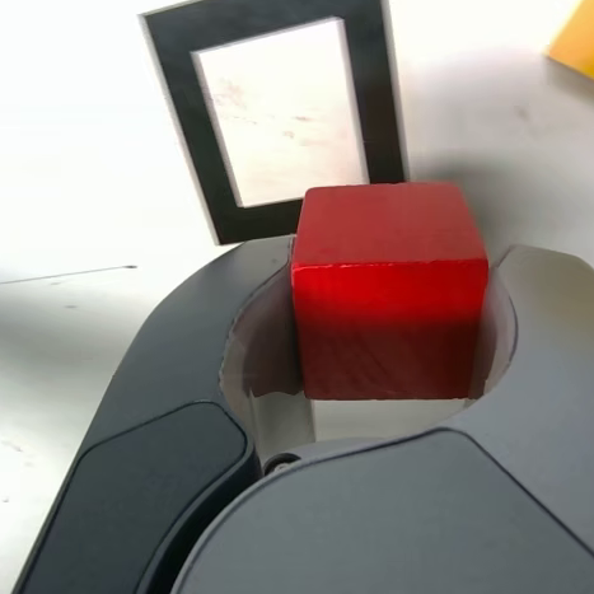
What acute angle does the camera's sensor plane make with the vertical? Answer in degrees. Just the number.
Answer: 56
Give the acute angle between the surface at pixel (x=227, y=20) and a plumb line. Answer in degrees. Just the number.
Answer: 90
